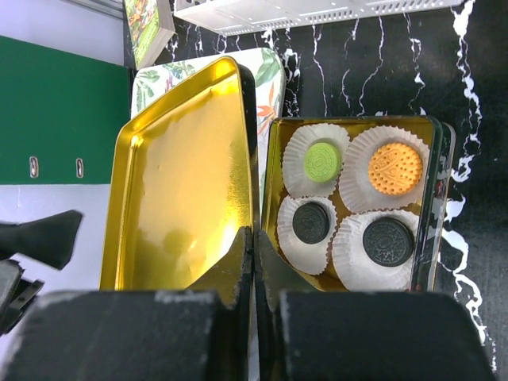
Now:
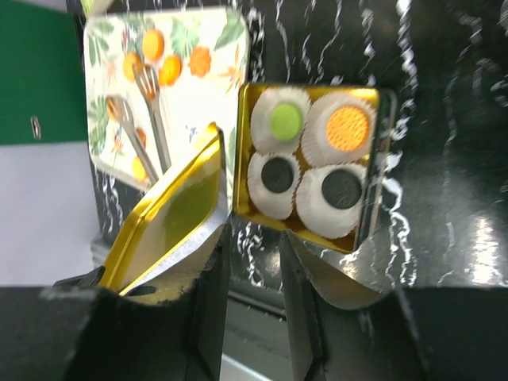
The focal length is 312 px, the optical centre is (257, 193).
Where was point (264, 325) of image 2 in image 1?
out of view
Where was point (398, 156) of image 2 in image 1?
[460, 203]
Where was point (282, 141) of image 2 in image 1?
[316, 183]
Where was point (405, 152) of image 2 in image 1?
[469, 198]
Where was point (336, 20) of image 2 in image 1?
[378, 51]
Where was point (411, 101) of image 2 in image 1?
[474, 136]
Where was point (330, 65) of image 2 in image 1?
[373, 99]
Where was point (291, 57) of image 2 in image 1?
[329, 93]
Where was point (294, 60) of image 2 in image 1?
[332, 96]
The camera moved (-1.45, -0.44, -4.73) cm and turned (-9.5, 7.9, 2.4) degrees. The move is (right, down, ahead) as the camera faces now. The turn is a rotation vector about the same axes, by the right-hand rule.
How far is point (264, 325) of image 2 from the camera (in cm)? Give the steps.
Same point in image 1: out of view, so can't triangulate
Depth by eye ≈ 48.9 cm
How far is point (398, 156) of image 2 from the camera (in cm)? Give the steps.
Same point in image 1: (460, 203)
Lens distortion: small
With the camera's turn undone = (460, 203) rotated by (9.5, -7.9, -2.4) degrees = (404, 145)
Shift in y = 145 - 156 = -11 px
Pixels from centre = 145 - 193 = -48 px
Depth = (focal length × move down - pixels from centre × move ahead) / shift = (312 × (-0.44) - (-48) × (-4.73)) / (-11) = (-137.28 - 227.04) / (-11) = -364.32 / (-11) = 33.1 cm
